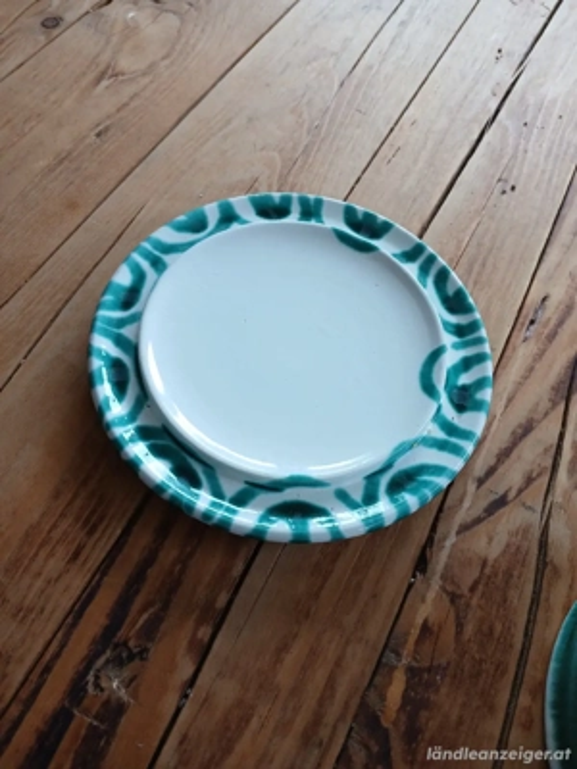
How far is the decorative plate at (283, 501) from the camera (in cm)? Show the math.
Edges: (89, 366), (491, 366)
Physical size ≈ 29.1 cm
Size in pixels = 491 - 89 = 402 px
Focal length ≈ 580 px
Distance from the camera = focal length · physical size / size in pixels = 580 · 29.1 / 402 = 42.0 cm
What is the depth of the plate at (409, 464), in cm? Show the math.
Edges: (89, 366), (491, 366)
Physical size ≈ 29.1 cm
Size in pixels = 491 - 89 = 402 px
Distance from the camera = focal length · physical size / size in pixels = 580 · 29.1 / 402 = 42.0 cm
